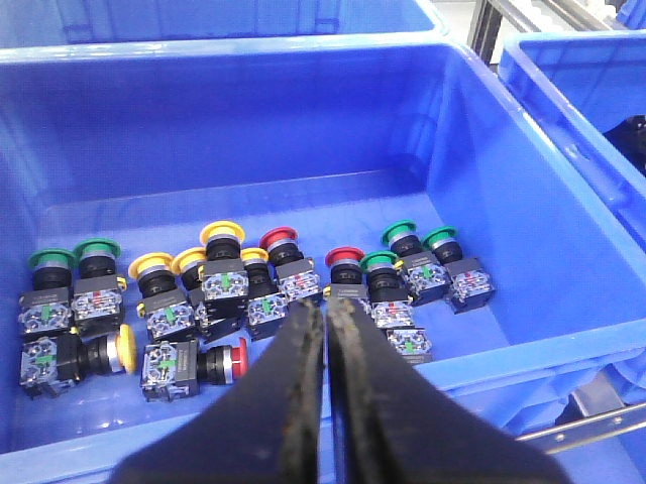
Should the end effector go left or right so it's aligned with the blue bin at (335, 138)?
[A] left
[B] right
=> B
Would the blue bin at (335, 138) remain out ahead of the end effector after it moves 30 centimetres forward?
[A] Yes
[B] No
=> A
